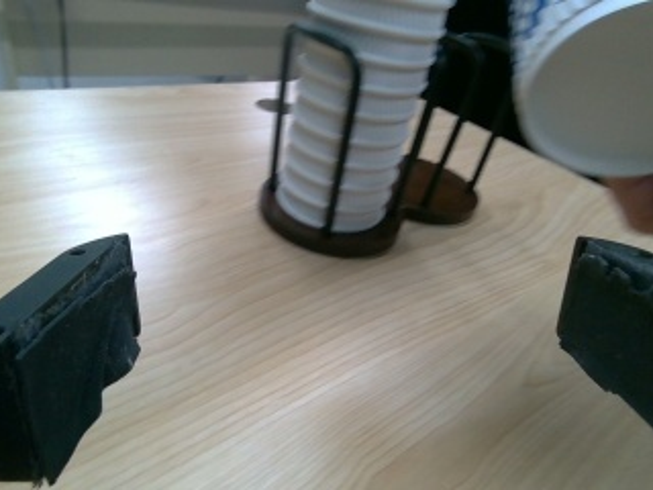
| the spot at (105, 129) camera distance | 38.0 centimeters |
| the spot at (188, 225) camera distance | 29.1 centimeters |
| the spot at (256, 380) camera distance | 20.4 centimeters |
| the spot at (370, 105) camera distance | 25.0 centimeters |
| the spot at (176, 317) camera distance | 22.4 centimeters |
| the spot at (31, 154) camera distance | 32.3 centimeters |
